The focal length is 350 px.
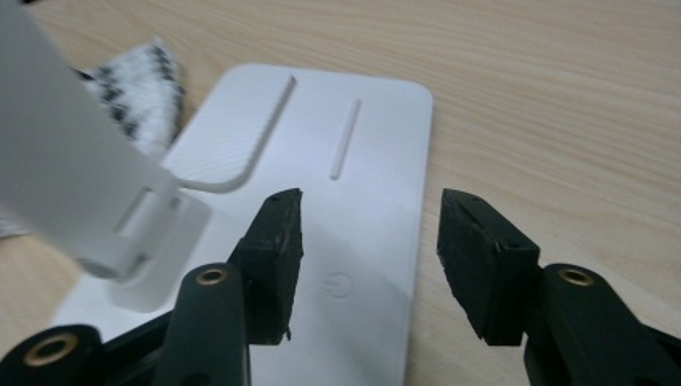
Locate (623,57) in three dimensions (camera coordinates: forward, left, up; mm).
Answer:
(221, -181, 86)

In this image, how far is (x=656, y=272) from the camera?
0.135 metres

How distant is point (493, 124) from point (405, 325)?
0.417 ft

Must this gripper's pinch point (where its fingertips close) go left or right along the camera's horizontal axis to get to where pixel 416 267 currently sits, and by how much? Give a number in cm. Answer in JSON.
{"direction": "right", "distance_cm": 2.3}

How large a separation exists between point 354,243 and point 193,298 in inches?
3.25

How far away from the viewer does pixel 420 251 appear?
14.8cm

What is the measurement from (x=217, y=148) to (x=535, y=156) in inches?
6.30

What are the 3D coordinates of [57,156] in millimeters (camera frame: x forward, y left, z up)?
(96, 79, 10)

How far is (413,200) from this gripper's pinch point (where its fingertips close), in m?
0.039

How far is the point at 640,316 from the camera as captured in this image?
125 millimetres

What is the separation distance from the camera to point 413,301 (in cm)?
13.5

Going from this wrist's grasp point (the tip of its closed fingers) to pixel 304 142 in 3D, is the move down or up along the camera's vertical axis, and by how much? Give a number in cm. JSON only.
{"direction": "up", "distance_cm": 3.1}

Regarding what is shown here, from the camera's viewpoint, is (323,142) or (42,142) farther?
(323,142)

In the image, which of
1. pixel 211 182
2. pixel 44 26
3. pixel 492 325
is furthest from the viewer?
pixel 44 26

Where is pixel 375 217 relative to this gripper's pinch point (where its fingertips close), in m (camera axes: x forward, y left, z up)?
(0.030, -0.005, -0.004)

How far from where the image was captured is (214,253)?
14.1cm

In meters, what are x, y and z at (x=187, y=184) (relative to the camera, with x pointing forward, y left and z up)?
(0.164, 0.072, 0.004)

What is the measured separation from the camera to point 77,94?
0.100 m

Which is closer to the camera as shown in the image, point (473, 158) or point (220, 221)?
point (220, 221)

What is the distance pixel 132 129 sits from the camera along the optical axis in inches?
7.47

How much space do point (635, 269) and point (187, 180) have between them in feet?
0.632

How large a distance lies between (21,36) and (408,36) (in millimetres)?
228

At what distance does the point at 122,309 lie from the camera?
13.0 centimetres

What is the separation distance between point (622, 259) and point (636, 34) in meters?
0.186

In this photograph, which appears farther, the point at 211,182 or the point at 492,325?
the point at 211,182

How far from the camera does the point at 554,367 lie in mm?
61

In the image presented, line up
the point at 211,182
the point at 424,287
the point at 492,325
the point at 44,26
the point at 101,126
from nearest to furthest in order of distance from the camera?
the point at 492,325
the point at 101,126
the point at 424,287
the point at 211,182
the point at 44,26
